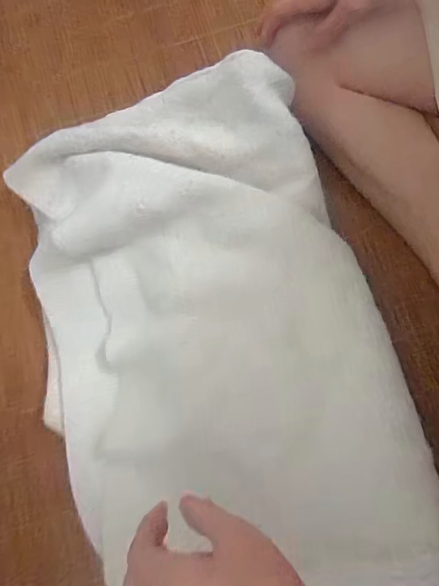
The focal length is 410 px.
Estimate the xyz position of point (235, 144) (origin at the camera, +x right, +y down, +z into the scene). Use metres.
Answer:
(0.016, -0.155, 0.397)

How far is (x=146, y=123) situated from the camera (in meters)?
0.418

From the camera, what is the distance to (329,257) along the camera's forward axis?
16.53 inches

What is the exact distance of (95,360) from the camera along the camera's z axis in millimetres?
458

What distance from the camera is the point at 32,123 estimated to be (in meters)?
0.497

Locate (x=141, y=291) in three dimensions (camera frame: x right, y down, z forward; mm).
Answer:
(-81, -7, 448)

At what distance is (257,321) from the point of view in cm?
43.3

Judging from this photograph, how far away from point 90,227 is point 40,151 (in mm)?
116

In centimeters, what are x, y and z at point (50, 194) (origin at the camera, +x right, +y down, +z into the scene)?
(-18.3, -11.1, 44.4)

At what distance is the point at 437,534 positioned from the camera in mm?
381

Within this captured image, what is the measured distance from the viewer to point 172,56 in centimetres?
49.5

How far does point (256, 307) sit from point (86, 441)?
0.677 ft

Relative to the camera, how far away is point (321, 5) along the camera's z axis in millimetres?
332

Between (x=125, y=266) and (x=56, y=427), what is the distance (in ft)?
0.561

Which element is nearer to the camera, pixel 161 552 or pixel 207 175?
pixel 161 552

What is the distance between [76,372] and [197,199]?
0.217 metres

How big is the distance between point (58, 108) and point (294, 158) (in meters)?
0.315

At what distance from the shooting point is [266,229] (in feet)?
1.374

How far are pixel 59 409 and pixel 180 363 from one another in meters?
0.131

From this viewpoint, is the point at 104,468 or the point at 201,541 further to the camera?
the point at 104,468

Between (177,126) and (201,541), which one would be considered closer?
(201,541)

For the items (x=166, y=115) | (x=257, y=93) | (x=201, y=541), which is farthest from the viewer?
(x=166, y=115)

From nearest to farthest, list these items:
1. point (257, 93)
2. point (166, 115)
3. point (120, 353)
point (257, 93), point (166, 115), point (120, 353)
